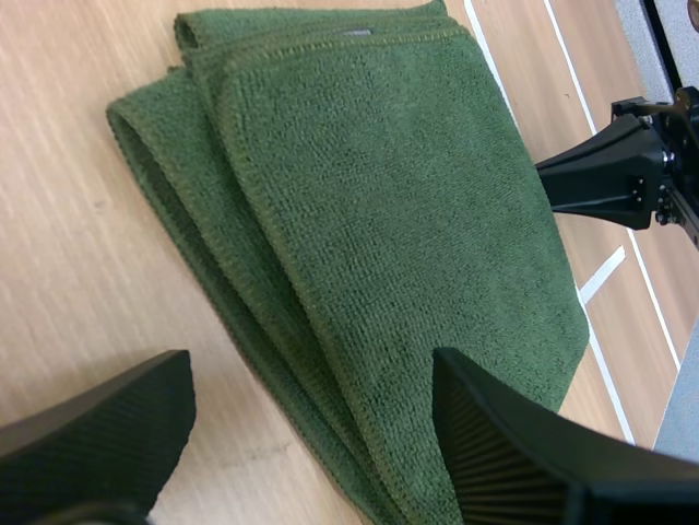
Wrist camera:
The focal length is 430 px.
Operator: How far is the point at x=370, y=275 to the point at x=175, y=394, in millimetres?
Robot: 69 millimetres or so.
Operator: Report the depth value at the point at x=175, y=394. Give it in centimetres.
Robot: 10.5 centimetres or so.
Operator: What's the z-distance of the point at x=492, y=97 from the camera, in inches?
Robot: Approximately 8.6 inches.
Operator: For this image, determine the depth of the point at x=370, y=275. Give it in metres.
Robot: Estimated at 0.143 metres.
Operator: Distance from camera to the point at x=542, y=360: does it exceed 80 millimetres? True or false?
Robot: True.
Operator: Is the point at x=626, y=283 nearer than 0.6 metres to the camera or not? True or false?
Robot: True.
